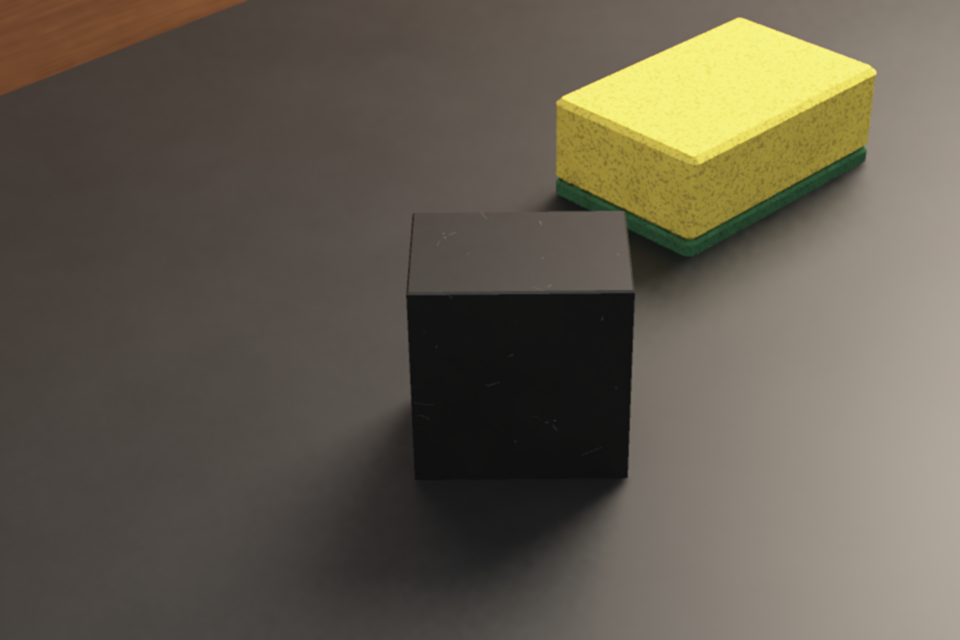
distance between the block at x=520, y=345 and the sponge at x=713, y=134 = 0.146 metres
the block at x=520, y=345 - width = 0.058 metres
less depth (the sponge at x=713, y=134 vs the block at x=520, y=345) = the block
